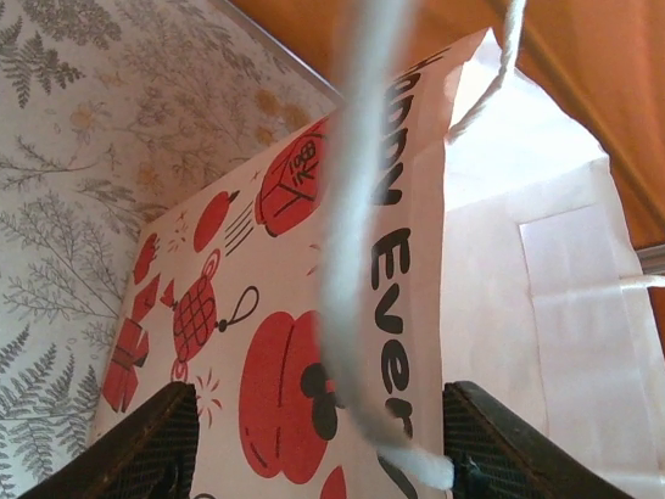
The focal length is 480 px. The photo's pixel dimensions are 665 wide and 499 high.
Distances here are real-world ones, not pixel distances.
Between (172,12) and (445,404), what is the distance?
16.65 inches

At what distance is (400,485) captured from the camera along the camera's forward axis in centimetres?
10.5

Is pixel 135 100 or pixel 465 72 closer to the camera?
pixel 465 72

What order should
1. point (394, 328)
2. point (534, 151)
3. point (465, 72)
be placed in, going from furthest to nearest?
point (534, 151), point (465, 72), point (394, 328)

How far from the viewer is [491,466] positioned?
72 mm

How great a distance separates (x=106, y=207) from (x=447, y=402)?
294 millimetres

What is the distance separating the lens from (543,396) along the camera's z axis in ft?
0.717

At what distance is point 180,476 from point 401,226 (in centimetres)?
7.5

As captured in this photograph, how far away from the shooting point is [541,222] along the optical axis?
23.2 centimetres

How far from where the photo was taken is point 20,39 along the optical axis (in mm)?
304

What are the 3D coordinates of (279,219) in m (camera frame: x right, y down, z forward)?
(-0.021, -0.012, 0.186)

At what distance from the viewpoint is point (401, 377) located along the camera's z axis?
0.347 feet

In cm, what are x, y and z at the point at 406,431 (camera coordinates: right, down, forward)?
(1.5, 3.8, 10.2)

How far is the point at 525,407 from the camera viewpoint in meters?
0.220

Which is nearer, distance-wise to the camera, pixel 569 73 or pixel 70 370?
pixel 70 370

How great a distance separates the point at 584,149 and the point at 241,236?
6.06 inches

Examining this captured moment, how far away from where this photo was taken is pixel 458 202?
0.245m

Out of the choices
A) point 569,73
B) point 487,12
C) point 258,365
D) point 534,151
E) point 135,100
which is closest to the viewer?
point 258,365

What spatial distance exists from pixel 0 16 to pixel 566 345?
1.275 feet

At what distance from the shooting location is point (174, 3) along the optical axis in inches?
16.09

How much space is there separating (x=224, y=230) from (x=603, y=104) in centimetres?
53.7

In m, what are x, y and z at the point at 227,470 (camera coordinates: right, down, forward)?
(-0.036, 0.075, 0.161)

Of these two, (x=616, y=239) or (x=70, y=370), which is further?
(x=70, y=370)
